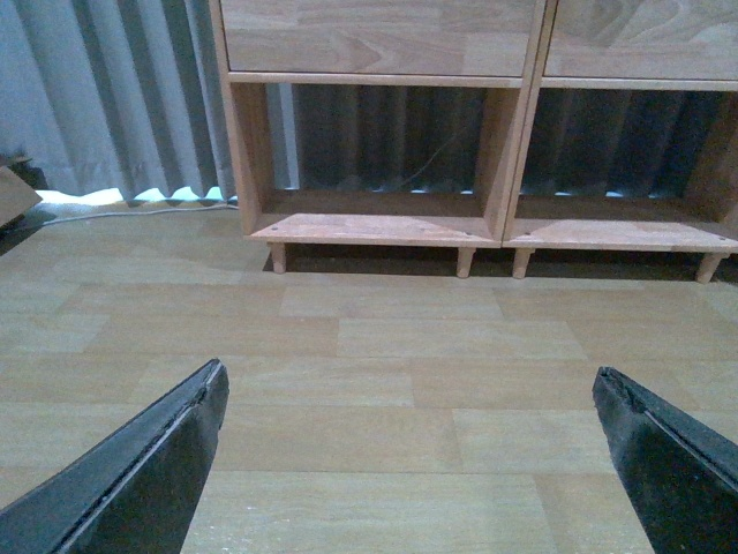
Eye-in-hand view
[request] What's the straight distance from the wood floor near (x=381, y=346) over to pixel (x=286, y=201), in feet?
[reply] Approx. 1.8 ft
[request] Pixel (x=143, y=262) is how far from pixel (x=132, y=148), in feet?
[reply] Approx. 1.4 ft
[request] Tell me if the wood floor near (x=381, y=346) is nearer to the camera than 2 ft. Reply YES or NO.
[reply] NO
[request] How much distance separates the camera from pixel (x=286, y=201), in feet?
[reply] Approx. 4.1 ft
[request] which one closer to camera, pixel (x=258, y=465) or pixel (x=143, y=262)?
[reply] Pixel (x=258, y=465)
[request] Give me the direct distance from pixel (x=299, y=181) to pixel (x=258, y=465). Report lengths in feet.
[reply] Approx. 2.8 ft
